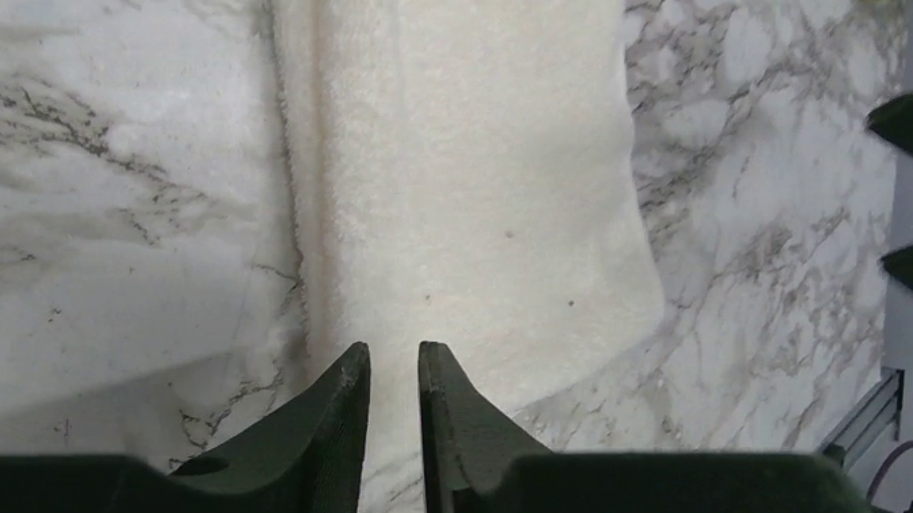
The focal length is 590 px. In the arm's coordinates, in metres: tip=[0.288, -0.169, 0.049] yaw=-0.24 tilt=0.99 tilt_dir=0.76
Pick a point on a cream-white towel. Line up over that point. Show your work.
Cream-white towel: at (474, 239)
Spot straight below the gripper: (325, 335)
Offset right in the image ≈ 0.054 m
Offset up in the image ≈ 0.028 m
Image right, in the arm's axes = (cos(yaw), sin(yaw)) = (cos(-0.24), sin(-0.24)) = (0.971, -0.238)
Image up, in the arm's axes = (-sin(yaw), cos(yaw)) = (0.238, 0.971)
Move = offset right × image right + offset up × image up = 0.054 × (0.971, -0.238) + 0.028 × (0.238, 0.971) = (0.059, 0.014) m
Target = tip + move = (0.288, -0.169) + (0.059, 0.014) = (0.347, -0.155) m
Distance to move = √(0.059² + 0.014²) = 0.061 m
Lined up before the move (within 0.02 m)? 0.061 ≥ 0.02, so no
